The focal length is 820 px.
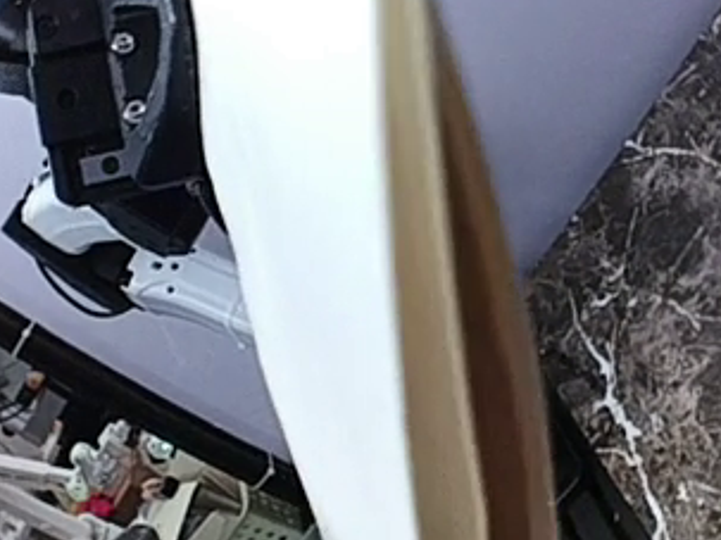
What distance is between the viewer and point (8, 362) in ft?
3.144

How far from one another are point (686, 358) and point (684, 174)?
0.565ft

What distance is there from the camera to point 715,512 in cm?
40.8

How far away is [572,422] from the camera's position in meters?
0.572

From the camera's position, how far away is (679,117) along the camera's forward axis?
641mm

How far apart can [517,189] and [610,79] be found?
137 millimetres

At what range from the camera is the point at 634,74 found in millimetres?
728

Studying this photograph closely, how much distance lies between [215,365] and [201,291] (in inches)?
9.38

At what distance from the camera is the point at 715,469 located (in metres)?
0.424

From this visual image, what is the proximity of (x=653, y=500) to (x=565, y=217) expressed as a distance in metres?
0.370

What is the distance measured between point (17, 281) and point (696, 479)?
61.7 cm

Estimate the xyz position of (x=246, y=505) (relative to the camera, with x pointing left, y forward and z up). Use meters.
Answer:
(0.123, 0.838, -0.249)

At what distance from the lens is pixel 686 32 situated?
0.717 m

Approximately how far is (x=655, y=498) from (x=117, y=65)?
0.382 metres

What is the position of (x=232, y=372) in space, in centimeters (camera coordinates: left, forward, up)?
(12.8, 80.6, -10.3)

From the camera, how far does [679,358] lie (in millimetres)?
500

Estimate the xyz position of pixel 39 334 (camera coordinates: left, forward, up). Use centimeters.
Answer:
(31.4, 75.9, -6.8)

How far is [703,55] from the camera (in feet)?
2.159
